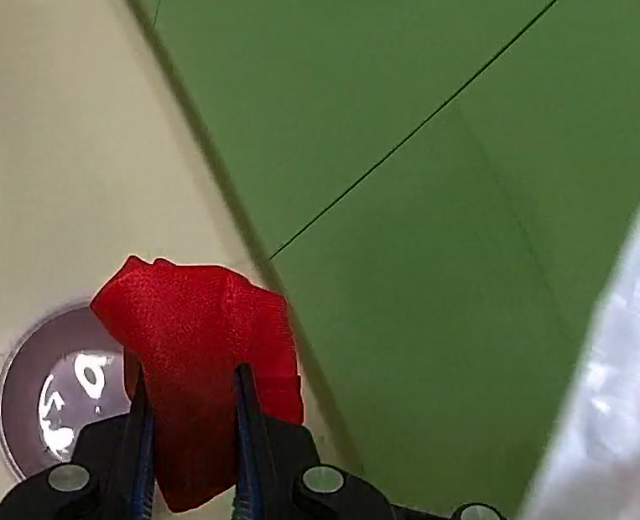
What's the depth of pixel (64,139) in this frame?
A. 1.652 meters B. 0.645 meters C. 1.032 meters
B
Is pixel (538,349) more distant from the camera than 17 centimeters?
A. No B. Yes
B
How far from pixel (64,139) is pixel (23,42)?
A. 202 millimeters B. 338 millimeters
A
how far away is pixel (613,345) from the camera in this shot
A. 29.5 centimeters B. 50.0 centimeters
A
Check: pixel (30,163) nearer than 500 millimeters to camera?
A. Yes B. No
B
